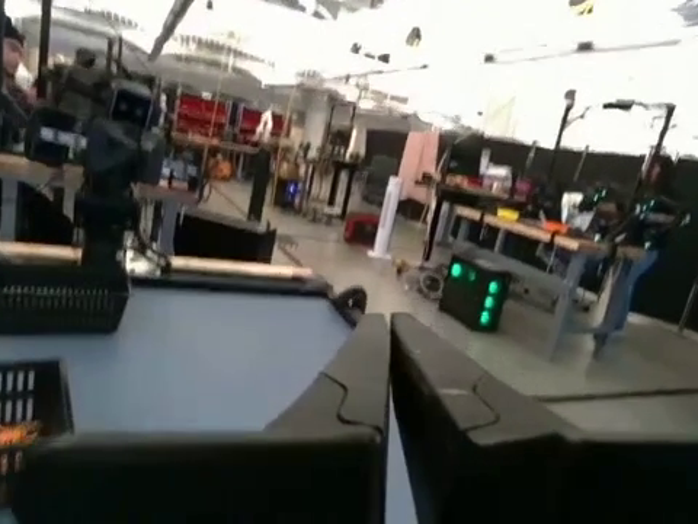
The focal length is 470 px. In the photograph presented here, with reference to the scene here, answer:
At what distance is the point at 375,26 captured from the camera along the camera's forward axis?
4.931 meters

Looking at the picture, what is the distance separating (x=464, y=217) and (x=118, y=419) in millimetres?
4289

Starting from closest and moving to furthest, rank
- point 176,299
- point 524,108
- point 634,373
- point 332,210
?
point 176,299 < point 634,373 < point 524,108 < point 332,210

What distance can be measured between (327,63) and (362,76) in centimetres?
39.7

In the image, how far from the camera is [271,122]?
4991mm

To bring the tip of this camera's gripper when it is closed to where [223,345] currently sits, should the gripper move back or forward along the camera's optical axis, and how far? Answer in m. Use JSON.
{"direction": "forward", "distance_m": 0.462}

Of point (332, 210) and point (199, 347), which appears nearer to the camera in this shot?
point (199, 347)

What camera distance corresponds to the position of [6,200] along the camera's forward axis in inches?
68.26

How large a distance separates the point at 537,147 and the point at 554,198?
109.8 centimetres

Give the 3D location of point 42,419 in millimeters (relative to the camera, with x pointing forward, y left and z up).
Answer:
(353, 235, -121)

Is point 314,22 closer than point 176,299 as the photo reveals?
No

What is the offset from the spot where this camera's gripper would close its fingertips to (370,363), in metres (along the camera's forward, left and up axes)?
(-0.031, 0.004, 0.002)

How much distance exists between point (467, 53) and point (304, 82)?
5.541 feet

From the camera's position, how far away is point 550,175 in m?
4.508

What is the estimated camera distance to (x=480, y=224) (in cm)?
418.8

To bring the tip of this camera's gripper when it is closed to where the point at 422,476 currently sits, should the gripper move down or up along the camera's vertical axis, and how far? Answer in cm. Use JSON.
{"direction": "down", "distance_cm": 1.7}

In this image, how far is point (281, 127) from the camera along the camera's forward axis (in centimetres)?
503.8

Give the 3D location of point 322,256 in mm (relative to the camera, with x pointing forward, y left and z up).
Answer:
(4883, 281, 54)

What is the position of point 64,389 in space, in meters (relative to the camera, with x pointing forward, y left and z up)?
(0.329, 0.203, -0.091)

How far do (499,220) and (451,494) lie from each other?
3781 mm

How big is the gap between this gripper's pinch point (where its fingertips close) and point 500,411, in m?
0.048

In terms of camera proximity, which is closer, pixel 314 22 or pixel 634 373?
pixel 634 373

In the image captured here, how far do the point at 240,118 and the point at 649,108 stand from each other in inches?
150.79

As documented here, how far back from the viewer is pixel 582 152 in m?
4.389

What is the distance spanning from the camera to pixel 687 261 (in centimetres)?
437.3

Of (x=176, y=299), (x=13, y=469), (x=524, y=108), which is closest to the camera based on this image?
(x=13, y=469)

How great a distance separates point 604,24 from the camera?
4086 millimetres
